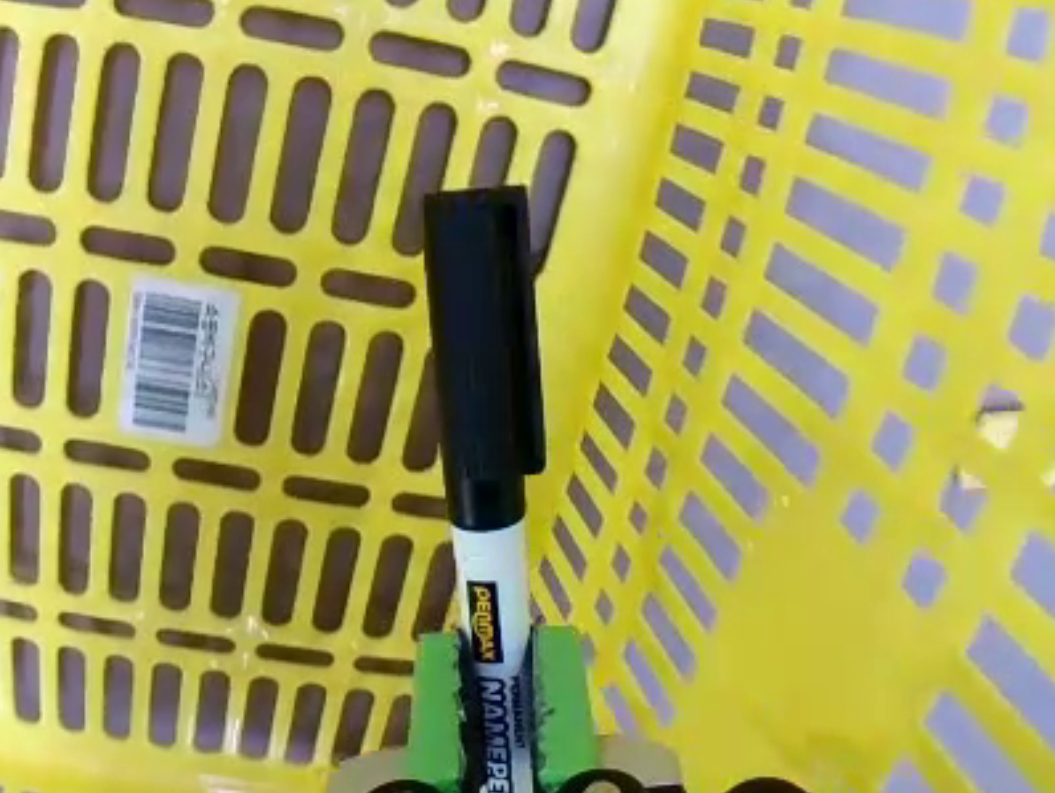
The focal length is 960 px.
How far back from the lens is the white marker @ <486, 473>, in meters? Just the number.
0.135
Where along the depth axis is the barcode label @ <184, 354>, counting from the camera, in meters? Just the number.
0.216
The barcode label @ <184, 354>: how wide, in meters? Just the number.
0.023
